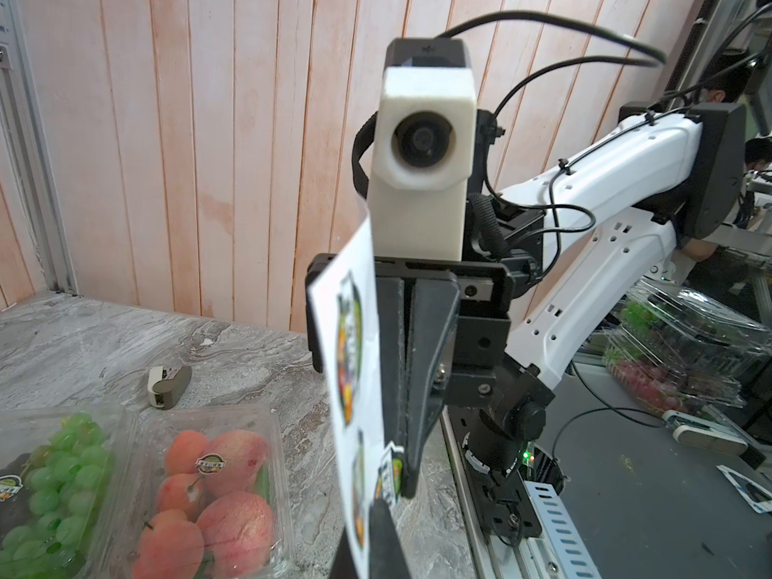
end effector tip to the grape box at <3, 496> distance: 336 mm
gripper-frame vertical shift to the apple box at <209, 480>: 169 mm down
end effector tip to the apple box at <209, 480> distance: 266 mm
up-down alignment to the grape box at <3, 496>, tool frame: 145 mm down
